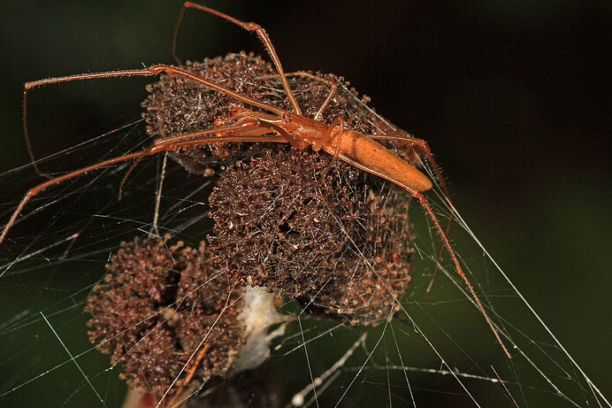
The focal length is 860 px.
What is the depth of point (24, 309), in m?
0.088
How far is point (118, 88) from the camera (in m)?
0.100
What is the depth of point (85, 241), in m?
0.079
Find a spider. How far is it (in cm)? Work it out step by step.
Location: (264, 130)
Endpoints: (26, 103), (432, 161)
Apparent span = √((432 - 26)² + (161 - 103)²) = 410 px
Physical span ≈ 3.5 cm
Distance = focal length · physical span / apparent span = 860 · 3.5 / 410 = 7.3 cm
